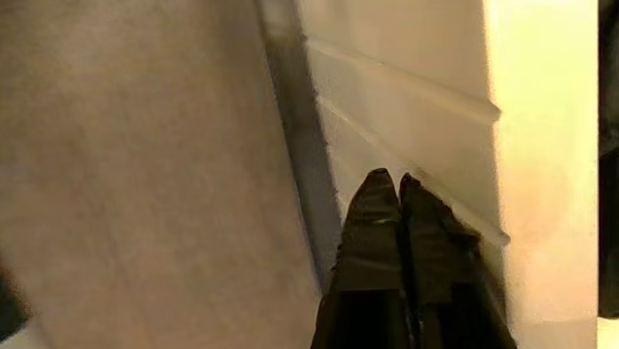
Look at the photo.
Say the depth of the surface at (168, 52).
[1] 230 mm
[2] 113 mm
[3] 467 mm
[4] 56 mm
[3] 467 mm
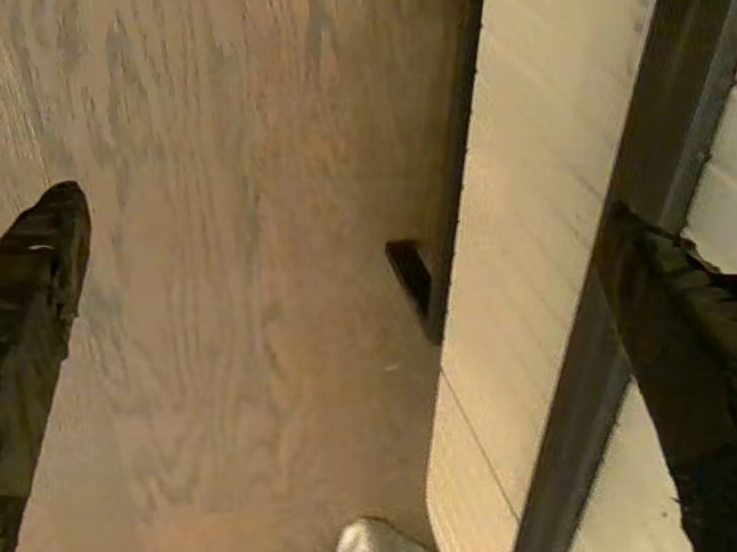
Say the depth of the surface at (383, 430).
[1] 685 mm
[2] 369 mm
[1] 685 mm
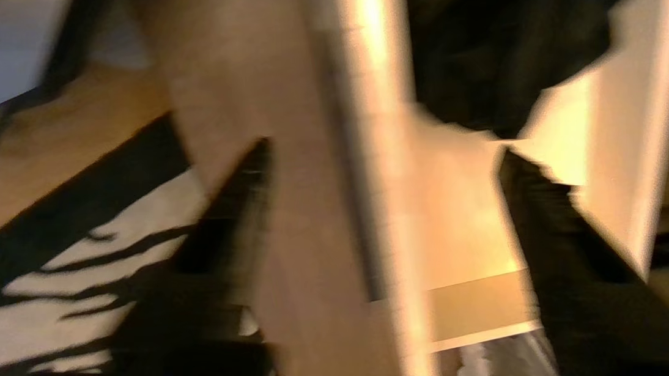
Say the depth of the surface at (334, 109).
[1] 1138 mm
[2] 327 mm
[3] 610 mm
[3] 610 mm
